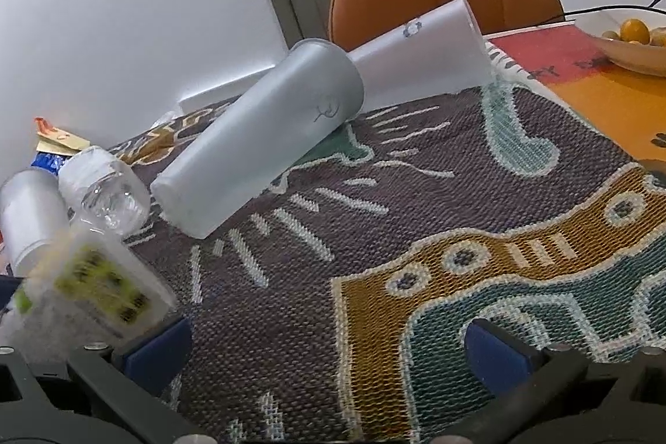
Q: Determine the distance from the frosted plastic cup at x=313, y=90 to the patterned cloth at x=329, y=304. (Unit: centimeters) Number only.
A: 18.8
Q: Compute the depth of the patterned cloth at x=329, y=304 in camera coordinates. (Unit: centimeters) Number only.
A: 20.2
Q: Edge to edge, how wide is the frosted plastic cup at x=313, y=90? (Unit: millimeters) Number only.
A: 65
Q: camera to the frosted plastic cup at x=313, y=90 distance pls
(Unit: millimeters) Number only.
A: 329
